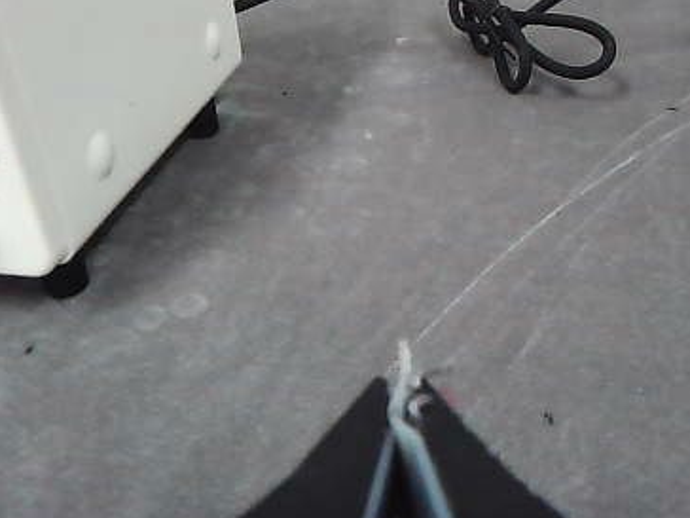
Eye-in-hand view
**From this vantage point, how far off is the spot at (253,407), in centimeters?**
29.8

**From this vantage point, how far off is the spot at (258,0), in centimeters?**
51.5

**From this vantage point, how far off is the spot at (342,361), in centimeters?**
31.4

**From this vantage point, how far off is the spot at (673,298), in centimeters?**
32.5

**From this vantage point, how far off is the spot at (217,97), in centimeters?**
51.1

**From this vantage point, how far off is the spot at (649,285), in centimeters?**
33.3

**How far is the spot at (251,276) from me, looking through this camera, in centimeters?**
36.2

